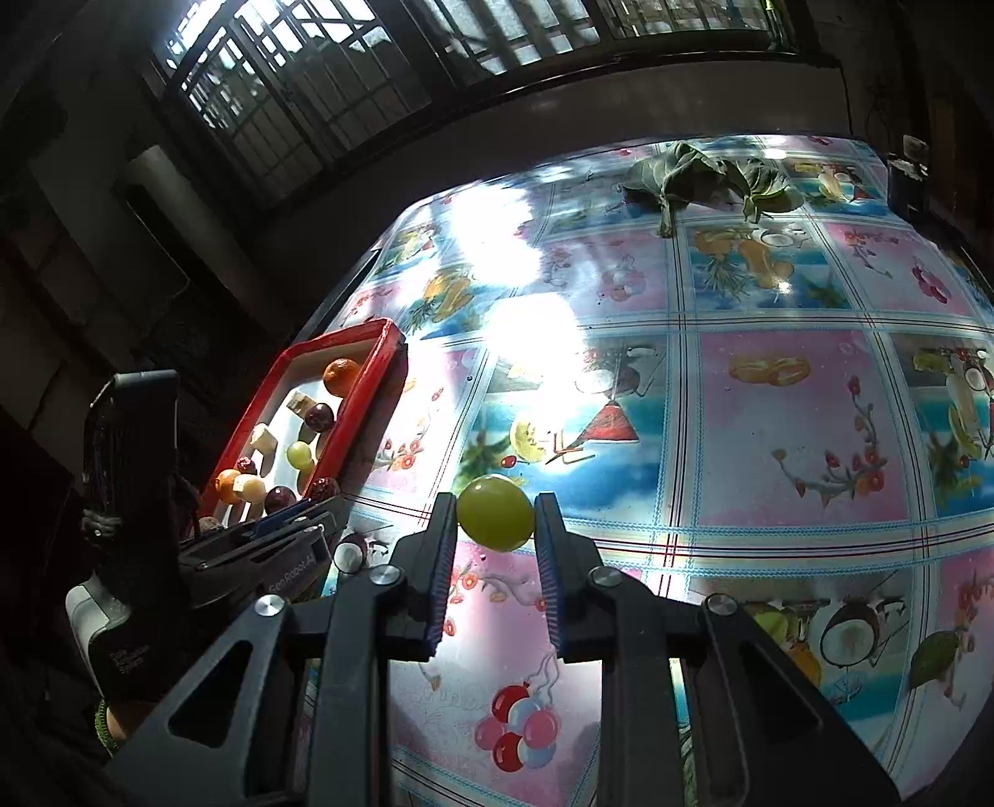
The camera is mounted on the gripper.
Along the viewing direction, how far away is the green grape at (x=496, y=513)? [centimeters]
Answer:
~11.4 centimeters.
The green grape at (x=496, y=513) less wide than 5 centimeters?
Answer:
Yes.
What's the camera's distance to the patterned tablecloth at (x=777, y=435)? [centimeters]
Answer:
~15.6 centimeters.
